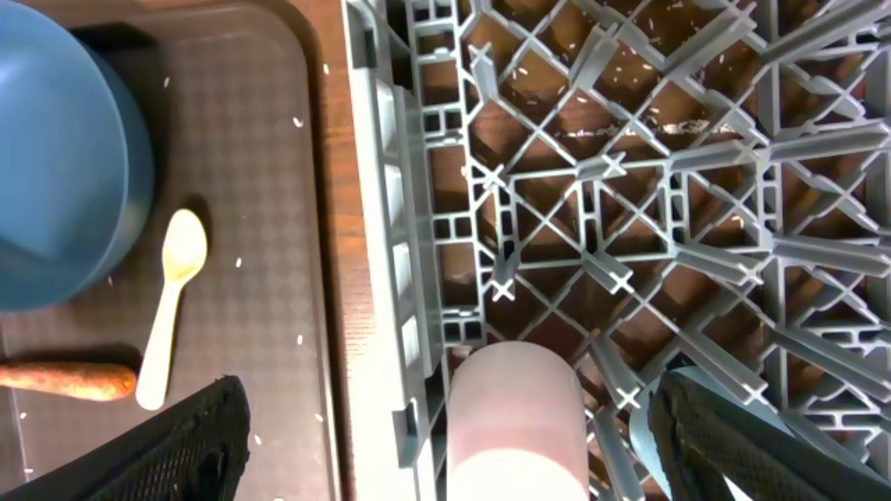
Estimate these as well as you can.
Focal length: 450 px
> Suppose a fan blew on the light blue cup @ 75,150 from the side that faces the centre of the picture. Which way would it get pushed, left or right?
left
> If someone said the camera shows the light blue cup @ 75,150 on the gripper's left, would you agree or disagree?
agree
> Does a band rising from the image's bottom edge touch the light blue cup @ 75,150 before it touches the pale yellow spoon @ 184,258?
no
